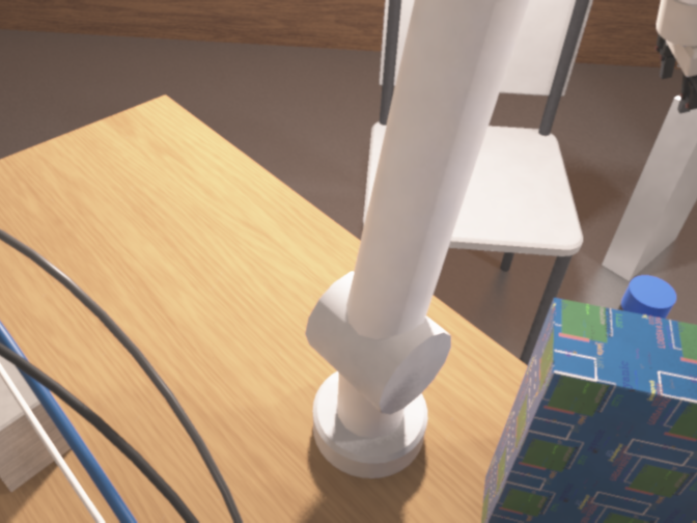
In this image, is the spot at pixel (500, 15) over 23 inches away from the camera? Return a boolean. False
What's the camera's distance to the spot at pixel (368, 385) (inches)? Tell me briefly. About 19.3 inches from the camera.
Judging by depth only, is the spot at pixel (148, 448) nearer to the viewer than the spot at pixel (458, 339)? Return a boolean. True
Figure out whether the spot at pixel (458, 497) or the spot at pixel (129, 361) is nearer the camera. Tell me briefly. The spot at pixel (458, 497), it seems.
